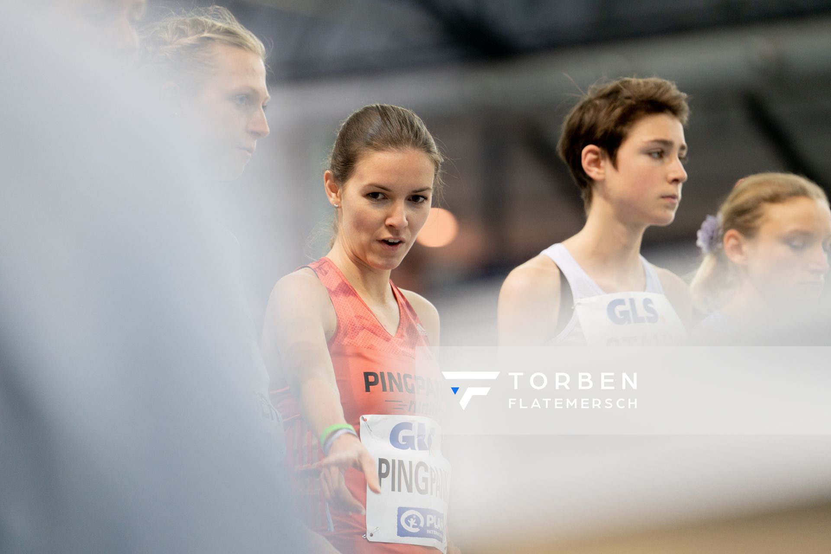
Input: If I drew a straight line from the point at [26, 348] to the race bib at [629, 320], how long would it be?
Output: 149 cm.
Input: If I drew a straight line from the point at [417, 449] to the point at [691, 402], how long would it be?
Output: 70 cm.
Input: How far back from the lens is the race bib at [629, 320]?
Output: 229 cm.
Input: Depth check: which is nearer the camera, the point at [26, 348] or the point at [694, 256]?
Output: The point at [26, 348].
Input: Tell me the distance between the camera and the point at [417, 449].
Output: 193 cm.
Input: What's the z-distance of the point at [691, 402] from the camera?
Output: 236 cm.
